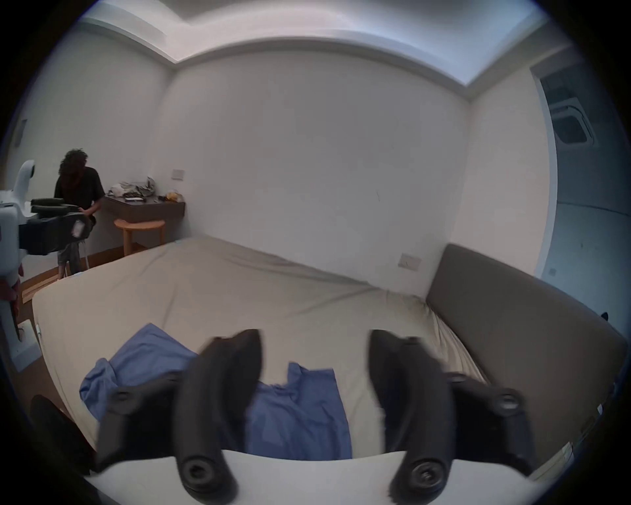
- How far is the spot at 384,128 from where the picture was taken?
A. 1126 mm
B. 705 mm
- A. 1126 mm
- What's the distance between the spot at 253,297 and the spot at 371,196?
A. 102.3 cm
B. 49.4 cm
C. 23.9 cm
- A. 102.3 cm
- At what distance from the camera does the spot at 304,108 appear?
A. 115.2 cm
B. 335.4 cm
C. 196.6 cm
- A. 115.2 cm
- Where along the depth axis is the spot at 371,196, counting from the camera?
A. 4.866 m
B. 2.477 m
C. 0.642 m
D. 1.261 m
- D. 1.261 m
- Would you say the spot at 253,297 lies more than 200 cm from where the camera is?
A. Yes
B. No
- B. No
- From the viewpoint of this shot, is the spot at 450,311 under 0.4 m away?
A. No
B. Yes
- A. No
